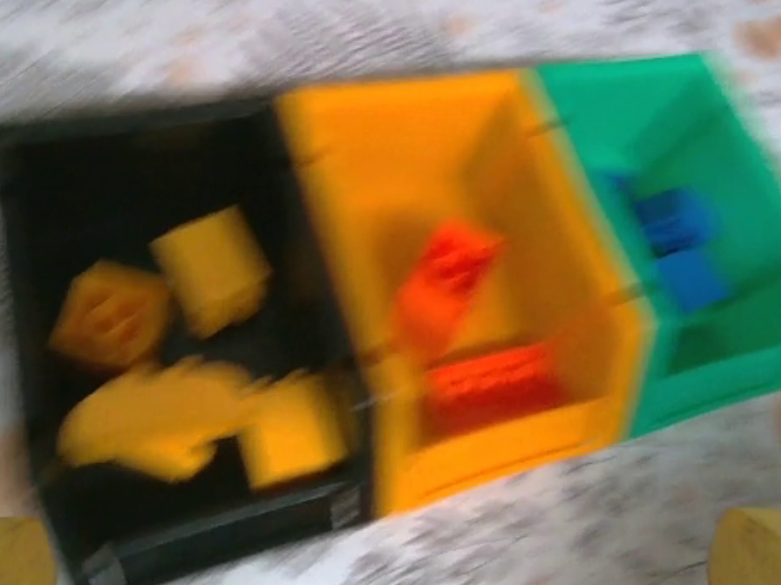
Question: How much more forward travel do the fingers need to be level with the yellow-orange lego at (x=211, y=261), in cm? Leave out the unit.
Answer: 20

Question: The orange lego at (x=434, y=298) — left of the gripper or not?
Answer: Nope.

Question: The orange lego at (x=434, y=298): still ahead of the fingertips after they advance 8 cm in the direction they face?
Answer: Yep.

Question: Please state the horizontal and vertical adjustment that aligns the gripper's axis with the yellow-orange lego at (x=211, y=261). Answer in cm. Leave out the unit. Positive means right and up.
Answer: [-7, -4]

